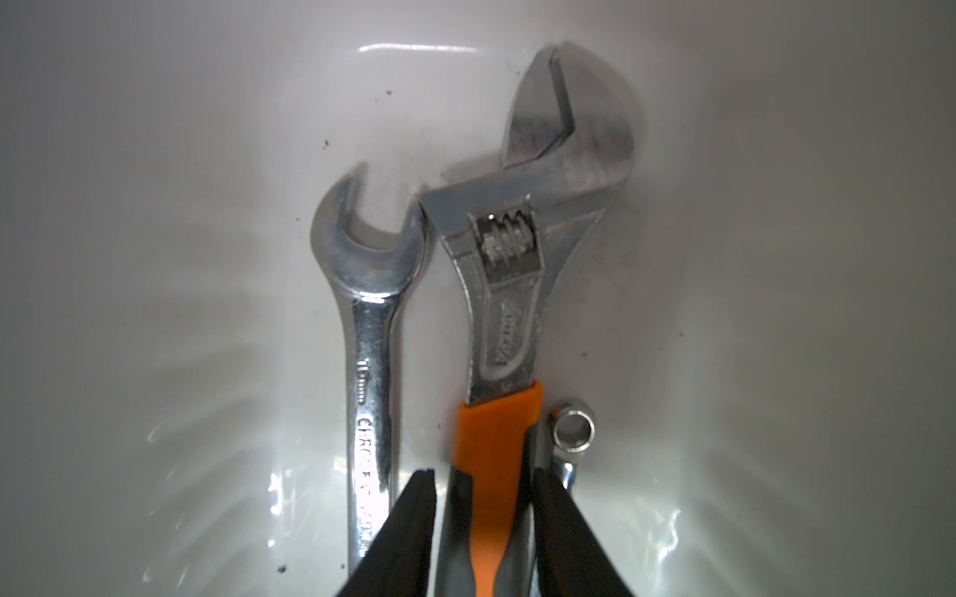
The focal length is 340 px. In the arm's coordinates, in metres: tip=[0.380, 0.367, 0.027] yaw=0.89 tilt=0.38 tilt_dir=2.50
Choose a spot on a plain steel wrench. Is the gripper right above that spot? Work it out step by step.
Plain steel wrench: at (372, 361)
Going straight down, the gripper lands at: (477, 488)
Offset right in the image: about -0.032 m
Offset up in the image: about 0.031 m
Image right, in the arm's axes = (cos(yaw), sin(yaw)) = (cos(0.89), sin(0.89)) = (0.629, 0.777)
Image up, in the arm's axes = (-sin(yaw), cos(yaw)) = (-0.777, 0.629)
Move = offset right * image right + offset up * image up = -0.032 * (0.629, 0.777) + 0.031 * (-0.777, 0.629) = (-0.044, -0.005) m
New position = tip + move = (0.380, 0.367) + (-0.044, -0.005) = (0.336, 0.362) m
Length of the move = sqrt((-0.044)^2 + (-0.005)^2) = 0.044 m
Lined up (within 0.02 m)? 0.044 >= 0.02, so no
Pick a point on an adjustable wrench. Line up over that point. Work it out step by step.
Adjustable wrench: at (509, 314)
Going straight down, the gripper lands at: (477, 488)
Offset right in the image: about 0.009 m
Offset up in the image: about 0.046 m
Image right, in the arm's axes = (cos(yaw), sin(yaw)) = (cos(0.89), sin(0.89)) = (0.629, 0.777)
Image up, in the arm's axes = (-sin(yaw), cos(yaw)) = (-0.777, 0.629)
Move = offset right * image right + offset up * image up = 0.009 * (0.629, 0.777) + 0.046 * (-0.777, 0.629) = (-0.030, 0.036) m
New position = tip + move = (0.380, 0.367) + (-0.030, 0.036) = (0.350, 0.403) m
Length of the move = sqrt((-0.030)^2 + 0.036^2) = 0.047 m
Lined up to begin with (within 0.02 m)? 0.047 >= 0.02, so no
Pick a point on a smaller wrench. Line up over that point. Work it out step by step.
Smaller wrench: at (573, 429)
Going straight down, the gripper lands at: (477, 488)
Offset right in the image: about 0.031 m
Offset up in the image: about 0.010 m
Image right, in the arm's axes = (cos(yaw), sin(yaw)) = (cos(0.89), sin(0.89)) = (0.629, 0.777)
Image up, in the arm's axes = (-sin(yaw), cos(yaw)) = (-0.777, 0.629)
Move = offset right * image right + offset up * image up = 0.031 * (0.629, 0.777) + 0.010 * (-0.777, 0.629) = (0.012, 0.030) m
New position = tip + move = (0.380, 0.367) + (0.012, 0.030) = (0.392, 0.397) m
Length of the move = sqrt(0.012^2 + 0.030^2) = 0.032 m
Lined up to begin with (within 0.02 m)? 0.032 >= 0.02, so no
